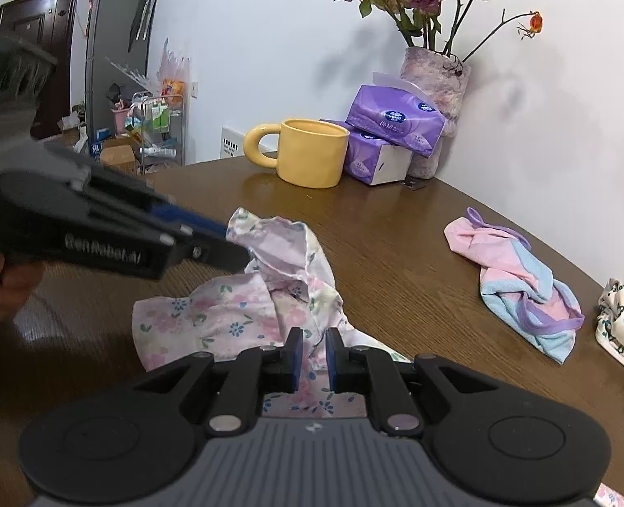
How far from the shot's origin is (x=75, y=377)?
13.7 cm

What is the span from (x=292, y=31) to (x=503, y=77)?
0.657 m

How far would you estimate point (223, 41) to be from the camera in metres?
1.053

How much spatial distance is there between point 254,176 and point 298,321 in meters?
0.305

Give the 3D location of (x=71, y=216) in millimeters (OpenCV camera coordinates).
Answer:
(-84, -13, 81)

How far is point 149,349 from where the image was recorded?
15.8 centimetres

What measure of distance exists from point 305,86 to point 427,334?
0.814m

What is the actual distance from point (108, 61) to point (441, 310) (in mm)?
2813

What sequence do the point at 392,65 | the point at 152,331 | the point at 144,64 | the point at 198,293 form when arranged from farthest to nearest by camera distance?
the point at 144,64
the point at 392,65
the point at 198,293
the point at 152,331

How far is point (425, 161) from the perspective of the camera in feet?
1.695

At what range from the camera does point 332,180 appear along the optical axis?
0.416 m

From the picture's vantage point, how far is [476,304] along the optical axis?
264mm

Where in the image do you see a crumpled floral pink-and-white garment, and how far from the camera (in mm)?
[233,314], 168 mm

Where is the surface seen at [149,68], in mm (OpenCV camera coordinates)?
(-1338, -1529, 1900)

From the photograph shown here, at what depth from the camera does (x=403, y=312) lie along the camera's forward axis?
0.240 metres

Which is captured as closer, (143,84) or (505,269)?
(505,269)

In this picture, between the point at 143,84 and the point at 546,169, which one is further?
the point at 143,84

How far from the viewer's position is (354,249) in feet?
0.996
